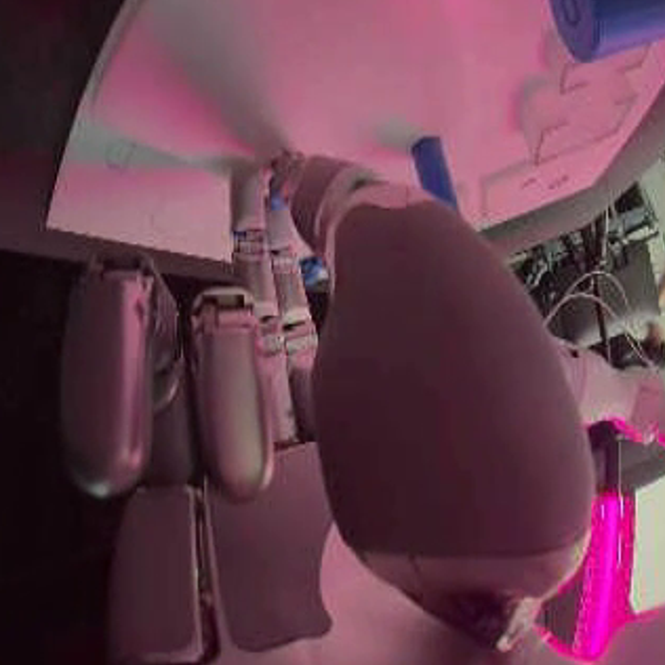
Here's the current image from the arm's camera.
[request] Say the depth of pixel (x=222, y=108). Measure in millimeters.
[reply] 98 mm
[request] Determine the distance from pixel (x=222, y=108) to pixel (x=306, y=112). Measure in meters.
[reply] 0.038 m
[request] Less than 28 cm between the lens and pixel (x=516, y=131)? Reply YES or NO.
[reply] YES
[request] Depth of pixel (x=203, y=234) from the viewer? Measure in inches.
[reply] 7.8 in
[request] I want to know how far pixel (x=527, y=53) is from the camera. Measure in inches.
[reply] 3.3 in
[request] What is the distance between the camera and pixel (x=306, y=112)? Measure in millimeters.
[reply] 111 mm
